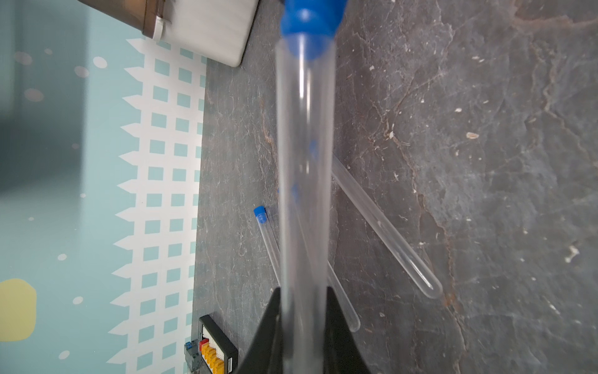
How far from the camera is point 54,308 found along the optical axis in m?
0.405

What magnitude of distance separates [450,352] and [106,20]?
734 mm

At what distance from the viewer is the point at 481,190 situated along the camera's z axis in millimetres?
133

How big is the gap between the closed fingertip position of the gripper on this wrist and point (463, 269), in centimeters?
11.4

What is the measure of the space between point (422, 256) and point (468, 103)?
0.343 ft

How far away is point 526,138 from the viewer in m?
0.120

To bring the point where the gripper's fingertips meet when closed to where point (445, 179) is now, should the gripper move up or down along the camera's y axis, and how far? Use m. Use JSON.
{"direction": "up", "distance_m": 0.051}

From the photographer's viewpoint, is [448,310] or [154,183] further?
[154,183]

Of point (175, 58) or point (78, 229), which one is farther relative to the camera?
point (175, 58)

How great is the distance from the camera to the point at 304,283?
0.061m

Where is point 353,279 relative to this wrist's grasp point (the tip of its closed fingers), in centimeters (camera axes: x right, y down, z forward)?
(4.7, 3.7, 10.2)

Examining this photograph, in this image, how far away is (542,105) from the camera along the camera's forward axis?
4.56 inches

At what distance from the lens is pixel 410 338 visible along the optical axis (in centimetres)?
16.0

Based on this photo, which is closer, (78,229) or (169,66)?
(78,229)

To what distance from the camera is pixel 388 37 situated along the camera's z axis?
183 millimetres

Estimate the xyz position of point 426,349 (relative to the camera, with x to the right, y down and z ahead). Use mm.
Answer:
(90, 114, 152)

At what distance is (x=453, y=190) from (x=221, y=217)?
395 millimetres

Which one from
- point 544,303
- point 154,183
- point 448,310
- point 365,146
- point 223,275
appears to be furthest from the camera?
point 154,183

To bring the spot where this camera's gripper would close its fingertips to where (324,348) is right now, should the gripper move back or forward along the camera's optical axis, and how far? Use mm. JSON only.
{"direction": "back", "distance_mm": 31}

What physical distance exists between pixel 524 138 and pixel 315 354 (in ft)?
0.506

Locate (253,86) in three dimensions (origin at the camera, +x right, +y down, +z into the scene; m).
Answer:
(-0.083, -0.150, 0.355)

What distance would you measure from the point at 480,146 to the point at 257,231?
279 mm

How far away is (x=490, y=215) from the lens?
0.130 m

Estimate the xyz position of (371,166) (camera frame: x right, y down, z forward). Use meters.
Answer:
(0.062, -0.013, 0.189)

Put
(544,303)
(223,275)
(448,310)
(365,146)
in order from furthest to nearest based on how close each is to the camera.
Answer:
1. (223,275)
2. (365,146)
3. (448,310)
4. (544,303)

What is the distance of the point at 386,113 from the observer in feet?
0.593
